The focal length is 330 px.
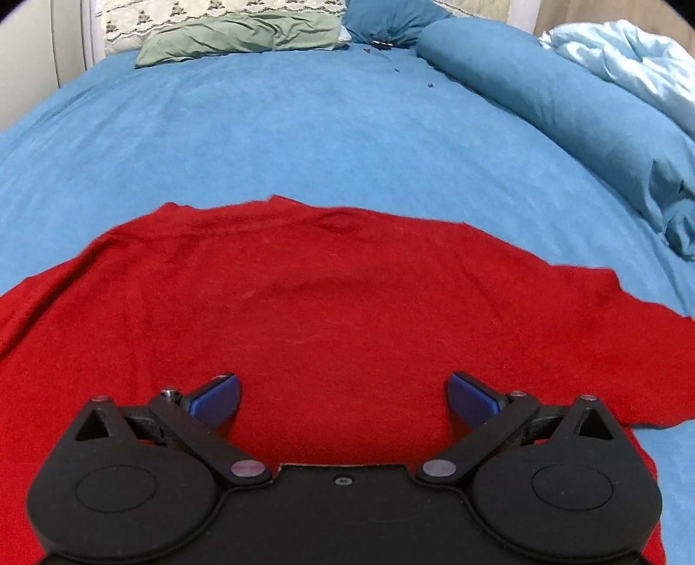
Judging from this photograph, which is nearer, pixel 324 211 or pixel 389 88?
pixel 324 211

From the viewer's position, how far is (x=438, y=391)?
0.463 ft

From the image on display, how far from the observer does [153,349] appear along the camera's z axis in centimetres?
13.7

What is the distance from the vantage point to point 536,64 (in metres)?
0.40

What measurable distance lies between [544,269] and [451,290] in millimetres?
89

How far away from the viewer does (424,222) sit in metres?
0.22

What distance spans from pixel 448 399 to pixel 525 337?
6.8 cm

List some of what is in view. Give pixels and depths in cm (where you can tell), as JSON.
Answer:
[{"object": "rolled blue duvet", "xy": [564, 108], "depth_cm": 35.8}, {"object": "red long-sleeved garment", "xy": [339, 304], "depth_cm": 16.6}, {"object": "pale blue blanket", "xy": [629, 57]}, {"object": "blue bed sheet", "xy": [303, 130], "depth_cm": 31.7}, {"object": "green pillow", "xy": [243, 37], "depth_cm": 65.5}]

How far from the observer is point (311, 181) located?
24.7 centimetres

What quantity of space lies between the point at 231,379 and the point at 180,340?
0.04 meters

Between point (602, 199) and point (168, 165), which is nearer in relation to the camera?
point (168, 165)

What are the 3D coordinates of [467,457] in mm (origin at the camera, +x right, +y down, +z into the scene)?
(28, 35, 64)

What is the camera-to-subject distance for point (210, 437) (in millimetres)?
72

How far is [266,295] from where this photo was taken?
16.4 centimetres

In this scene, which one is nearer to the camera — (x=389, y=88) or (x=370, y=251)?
(x=370, y=251)

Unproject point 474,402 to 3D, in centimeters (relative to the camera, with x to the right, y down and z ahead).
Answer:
(4.9, 3.8, 11.0)

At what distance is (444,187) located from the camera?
0.27 m

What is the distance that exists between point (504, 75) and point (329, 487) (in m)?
0.71
